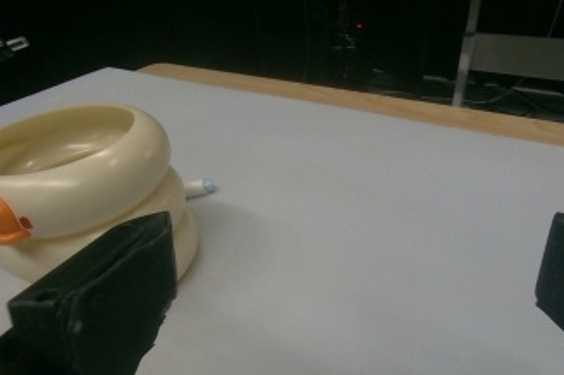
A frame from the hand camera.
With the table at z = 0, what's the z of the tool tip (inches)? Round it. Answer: about 4 inches
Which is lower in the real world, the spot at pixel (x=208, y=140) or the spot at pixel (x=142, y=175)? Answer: the spot at pixel (x=208, y=140)
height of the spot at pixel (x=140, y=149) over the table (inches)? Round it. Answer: about 4 inches
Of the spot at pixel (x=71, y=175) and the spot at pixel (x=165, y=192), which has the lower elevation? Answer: the spot at pixel (x=165, y=192)
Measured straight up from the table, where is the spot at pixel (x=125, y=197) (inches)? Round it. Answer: about 3 inches
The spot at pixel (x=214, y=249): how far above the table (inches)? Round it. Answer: about 0 inches
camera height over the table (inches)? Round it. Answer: about 7 inches
